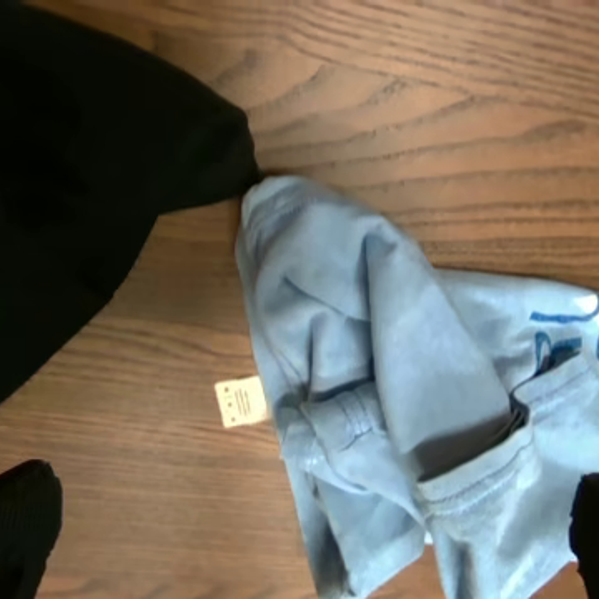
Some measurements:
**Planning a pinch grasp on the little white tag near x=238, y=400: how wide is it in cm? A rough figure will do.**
roughly 2 centimetres

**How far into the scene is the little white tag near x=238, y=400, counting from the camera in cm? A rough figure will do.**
roughly 27 centimetres

